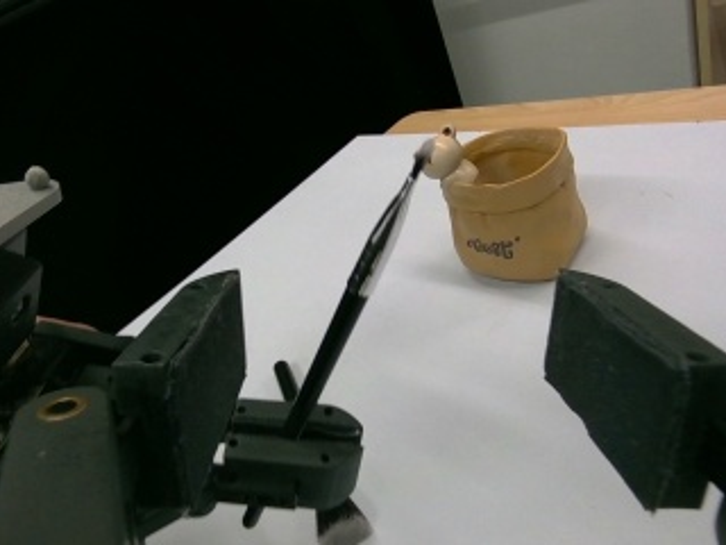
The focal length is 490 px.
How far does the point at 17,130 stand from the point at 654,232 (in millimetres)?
951

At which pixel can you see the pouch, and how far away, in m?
(513, 214), 0.285 m

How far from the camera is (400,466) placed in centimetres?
25.5

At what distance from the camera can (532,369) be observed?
0.267 metres

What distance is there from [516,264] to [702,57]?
1.336 m

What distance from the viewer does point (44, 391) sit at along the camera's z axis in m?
0.141

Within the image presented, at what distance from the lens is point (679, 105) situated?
0.434 meters

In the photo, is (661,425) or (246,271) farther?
(246,271)

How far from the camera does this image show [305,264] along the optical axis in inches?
18.23

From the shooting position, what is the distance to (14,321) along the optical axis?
0.132 m

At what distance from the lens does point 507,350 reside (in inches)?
11.18

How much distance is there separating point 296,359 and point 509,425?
167 mm

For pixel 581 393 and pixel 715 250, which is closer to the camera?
pixel 581 393

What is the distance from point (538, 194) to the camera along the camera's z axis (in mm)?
276

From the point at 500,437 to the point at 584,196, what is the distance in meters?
0.204

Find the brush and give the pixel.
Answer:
(361,273)

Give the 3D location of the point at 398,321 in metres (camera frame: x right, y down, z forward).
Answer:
(0.024, 0.034, 0.344)

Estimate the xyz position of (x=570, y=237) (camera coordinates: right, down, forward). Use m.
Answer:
(0.125, -0.021, 0.299)

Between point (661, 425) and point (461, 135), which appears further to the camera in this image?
point (461, 135)
